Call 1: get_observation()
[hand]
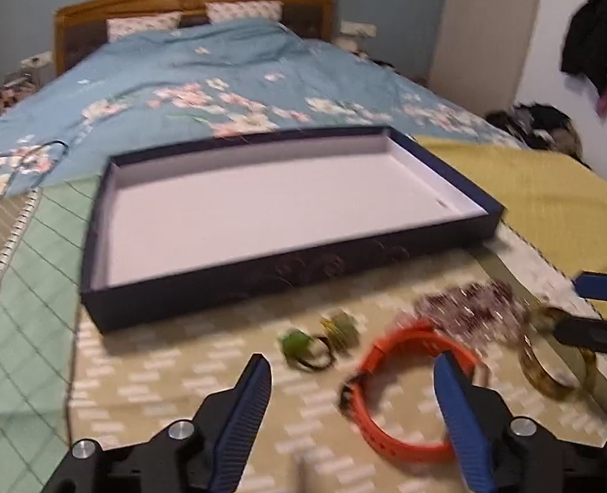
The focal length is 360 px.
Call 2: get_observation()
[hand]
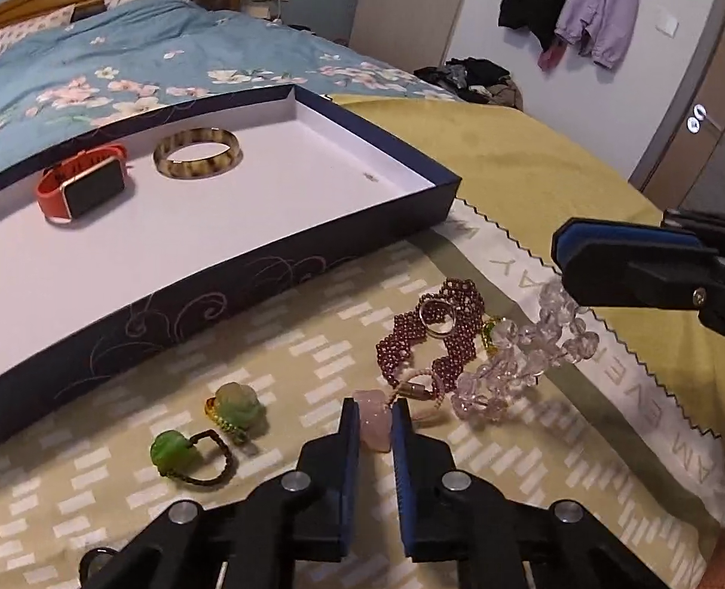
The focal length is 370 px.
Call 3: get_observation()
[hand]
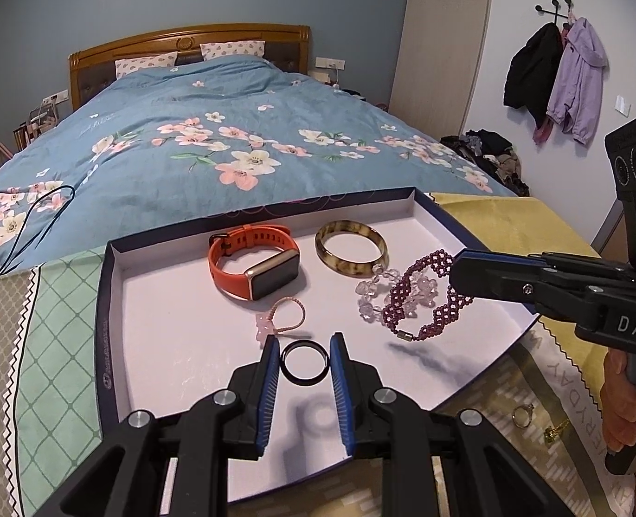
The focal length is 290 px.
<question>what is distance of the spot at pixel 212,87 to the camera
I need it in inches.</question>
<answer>The distance between the lens and the spot at pixel 212,87 is 48.4 inches.</answer>
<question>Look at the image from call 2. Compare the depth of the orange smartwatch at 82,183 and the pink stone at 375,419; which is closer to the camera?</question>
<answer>Weighing the orange smartwatch at 82,183 against the pink stone at 375,419 for camera distance, the nearer is the pink stone.</answer>
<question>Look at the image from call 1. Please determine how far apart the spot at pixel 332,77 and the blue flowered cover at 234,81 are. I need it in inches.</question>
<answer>The vector from the spot at pixel 332,77 to the blue flowered cover at 234,81 has a length of 15.2 inches.</answer>
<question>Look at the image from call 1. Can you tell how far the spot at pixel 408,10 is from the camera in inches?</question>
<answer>The spot at pixel 408,10 appears at a camera distance of 83.0 inches.</answer>
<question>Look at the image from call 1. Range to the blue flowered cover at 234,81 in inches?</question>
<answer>The blue flowered cover at 234,81 is at a depth of 37.0 inches.</answer>
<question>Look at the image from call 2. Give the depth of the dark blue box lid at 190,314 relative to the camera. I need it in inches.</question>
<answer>The range from the camera to the dark blue box lid at 190,314 is 5.0 inches.</answer>
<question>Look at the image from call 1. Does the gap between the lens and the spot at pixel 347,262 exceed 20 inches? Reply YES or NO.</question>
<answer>NO</answer>
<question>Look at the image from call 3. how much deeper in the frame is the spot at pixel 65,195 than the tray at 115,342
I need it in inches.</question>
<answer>Relative to the tray at 115,342, the spot at pixel 65,195 is further back by 12.1 inches.</answer>
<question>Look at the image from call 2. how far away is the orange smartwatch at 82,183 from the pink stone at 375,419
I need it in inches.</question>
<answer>From the pink stone at 375,419 to the orange smartwatch at 82,183 it is 7.9 inches.</answer>
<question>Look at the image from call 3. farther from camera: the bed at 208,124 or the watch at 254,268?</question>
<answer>Between the watch at 254,268 and the bed at 208,124, the one that lies farther from the camera is the bed.</answer>
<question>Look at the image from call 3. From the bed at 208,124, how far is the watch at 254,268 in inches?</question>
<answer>Measured in 3D, the distance from the bed at 208,124 to the watch at 254,268 is 25.6 inches.</answer>
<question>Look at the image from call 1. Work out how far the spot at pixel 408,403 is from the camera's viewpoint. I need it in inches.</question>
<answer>Relative to the camera, the spot at pixel 408,403 sits at a depth of 6.0 inches.</answer>
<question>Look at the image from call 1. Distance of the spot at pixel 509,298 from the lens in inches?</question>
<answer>The depth of the spot at pixel 509,298 is 8.2 inches.</answer>
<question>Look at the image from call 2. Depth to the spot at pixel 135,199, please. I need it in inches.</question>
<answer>The camera is separated from the spot at pixel 135,199 by 7.4 inches.</answer>
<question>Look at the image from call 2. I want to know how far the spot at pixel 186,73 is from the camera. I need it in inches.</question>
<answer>The distance between the lens and the spot at pixel 186,73 is 26.1 inches.</answer>
